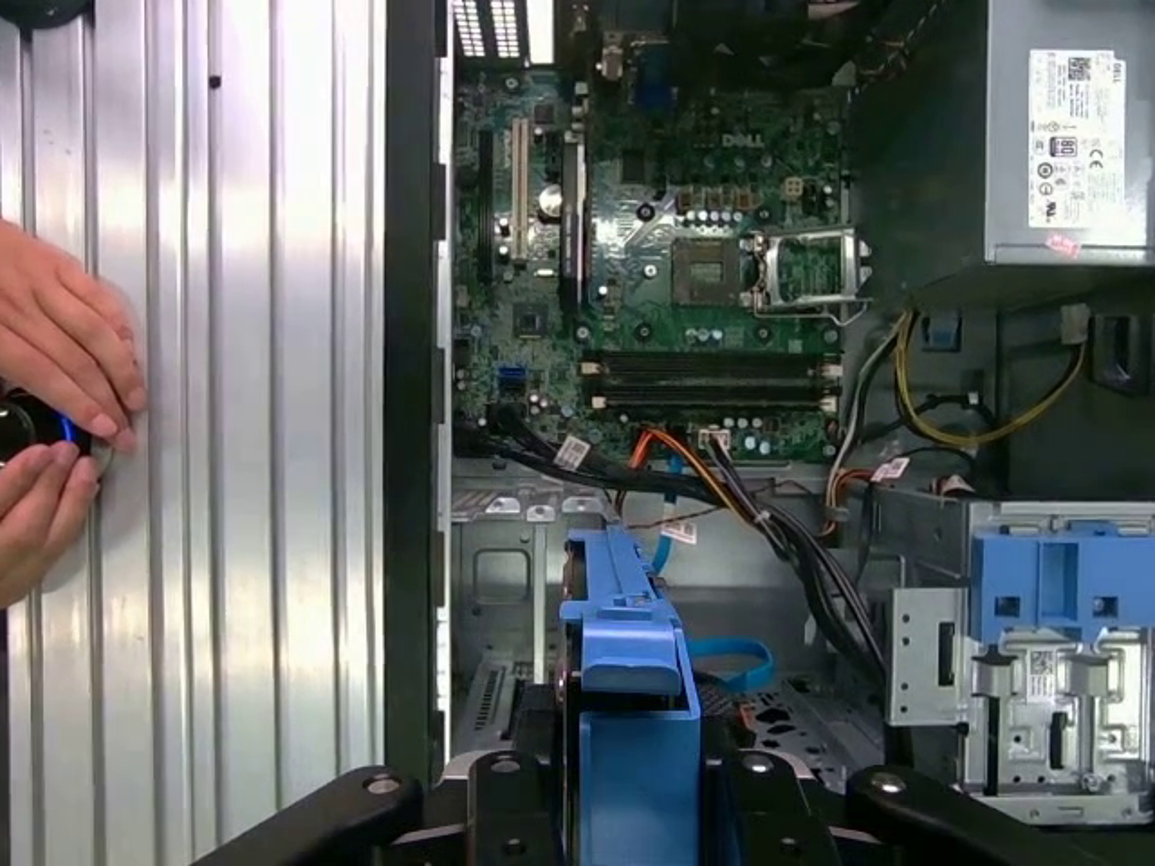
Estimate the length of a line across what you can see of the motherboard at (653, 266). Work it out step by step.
Physical size ≈ 20.9 cm
Edge pixels: (647, 422), (660, 92)
Size in pixels = √((660 − 647)² + (422 − 92)²) = 330 px
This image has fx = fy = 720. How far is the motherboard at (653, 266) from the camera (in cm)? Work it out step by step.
Depth = focal length × physical size / size in pixels = 720 × 20.9 / 330 = 45.6 cm
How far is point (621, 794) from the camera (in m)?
0.123
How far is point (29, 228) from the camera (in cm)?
46.1
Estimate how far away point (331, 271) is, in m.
0.467
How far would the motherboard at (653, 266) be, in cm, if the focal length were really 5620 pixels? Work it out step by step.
Depth = focal length × physical size / size in pixels = 5620 × 20.9 / 330 = 355.9 cm
